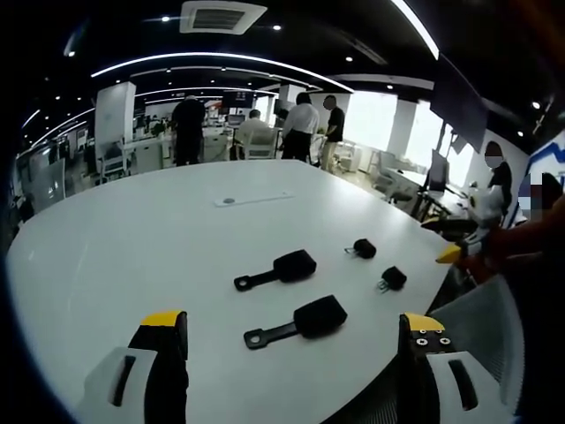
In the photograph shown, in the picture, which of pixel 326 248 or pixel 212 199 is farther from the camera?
pixel 212 199

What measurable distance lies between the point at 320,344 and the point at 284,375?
0.075 meters

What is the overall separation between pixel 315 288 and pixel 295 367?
15.9 cm

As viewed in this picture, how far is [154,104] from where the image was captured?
356.2 cm

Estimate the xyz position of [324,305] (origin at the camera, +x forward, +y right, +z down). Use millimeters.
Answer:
(273, 51, 126)

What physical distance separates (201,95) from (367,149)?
5.258 meters

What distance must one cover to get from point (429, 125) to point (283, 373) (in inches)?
190.63

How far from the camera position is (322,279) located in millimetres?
361

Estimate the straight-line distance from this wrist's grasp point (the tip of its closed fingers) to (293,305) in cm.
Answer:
20.0

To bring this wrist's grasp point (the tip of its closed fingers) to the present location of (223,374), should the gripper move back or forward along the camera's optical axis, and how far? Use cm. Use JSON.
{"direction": "forward", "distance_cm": 6.1}

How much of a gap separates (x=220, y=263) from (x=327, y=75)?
5.692m

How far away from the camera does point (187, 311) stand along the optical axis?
246 mm

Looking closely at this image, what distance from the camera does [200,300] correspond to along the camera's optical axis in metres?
0.271

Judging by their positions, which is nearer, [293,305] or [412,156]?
[293,305]

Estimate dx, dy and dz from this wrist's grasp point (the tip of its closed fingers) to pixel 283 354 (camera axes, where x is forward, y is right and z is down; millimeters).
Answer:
(104, -15, 126)

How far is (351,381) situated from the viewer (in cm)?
18.7

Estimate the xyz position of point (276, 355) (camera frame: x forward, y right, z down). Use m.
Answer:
(0.217, -0.022, 0.184)

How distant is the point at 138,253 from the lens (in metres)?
0.316

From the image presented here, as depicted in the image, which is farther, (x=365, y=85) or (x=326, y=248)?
(x=365, y=85)

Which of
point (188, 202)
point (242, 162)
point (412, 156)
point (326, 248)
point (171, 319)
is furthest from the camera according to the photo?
point (412, 156)

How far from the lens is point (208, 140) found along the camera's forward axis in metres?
2.504

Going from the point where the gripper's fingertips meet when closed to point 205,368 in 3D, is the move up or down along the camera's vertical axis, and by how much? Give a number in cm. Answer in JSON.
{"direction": "down", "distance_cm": 13.4}

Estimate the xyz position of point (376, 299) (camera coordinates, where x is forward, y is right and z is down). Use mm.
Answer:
(330, 171, 149)

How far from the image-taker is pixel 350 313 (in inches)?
11.71

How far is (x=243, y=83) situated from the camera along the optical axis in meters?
4.746

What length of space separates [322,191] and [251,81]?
6288 millimetres

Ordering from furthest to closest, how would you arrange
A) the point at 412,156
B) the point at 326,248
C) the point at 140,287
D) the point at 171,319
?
the point at 412,156, the point at 326,248, the point at 140,287, the point at 171,319
